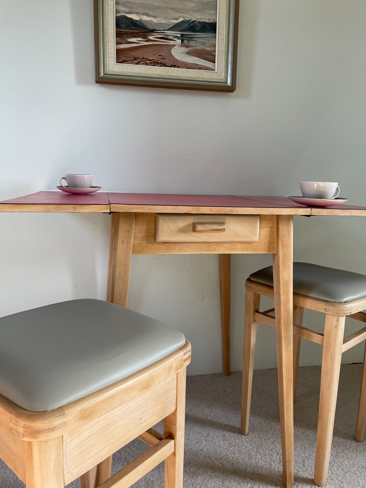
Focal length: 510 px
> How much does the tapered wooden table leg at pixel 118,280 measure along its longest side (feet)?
2.2
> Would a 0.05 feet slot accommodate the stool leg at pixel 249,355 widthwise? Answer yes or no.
no
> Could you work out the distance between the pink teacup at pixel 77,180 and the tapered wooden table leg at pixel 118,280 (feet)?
1.0
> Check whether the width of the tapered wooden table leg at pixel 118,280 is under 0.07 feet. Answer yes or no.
no
